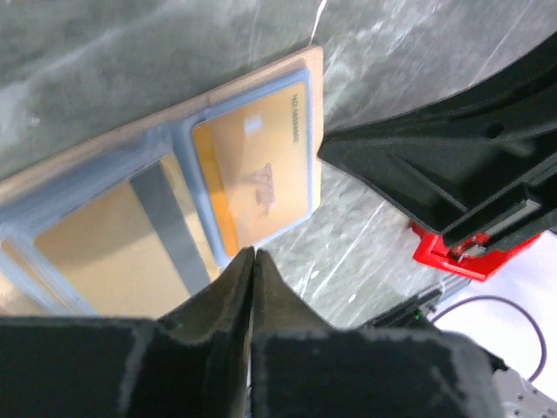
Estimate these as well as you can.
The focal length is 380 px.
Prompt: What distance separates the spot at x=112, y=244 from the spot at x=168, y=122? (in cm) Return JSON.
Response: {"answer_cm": 5.3}

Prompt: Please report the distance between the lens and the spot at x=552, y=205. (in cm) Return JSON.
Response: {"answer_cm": 16.8}

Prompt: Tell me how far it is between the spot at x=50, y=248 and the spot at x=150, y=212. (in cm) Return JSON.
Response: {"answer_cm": 3.8}

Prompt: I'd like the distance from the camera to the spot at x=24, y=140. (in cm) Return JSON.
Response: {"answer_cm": 11.5}

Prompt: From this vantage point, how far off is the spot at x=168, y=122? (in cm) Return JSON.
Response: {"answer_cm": 14.2}

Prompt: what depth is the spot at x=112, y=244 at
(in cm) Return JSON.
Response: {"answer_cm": 14.7}

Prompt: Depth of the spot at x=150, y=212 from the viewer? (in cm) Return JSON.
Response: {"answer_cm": 15.2}

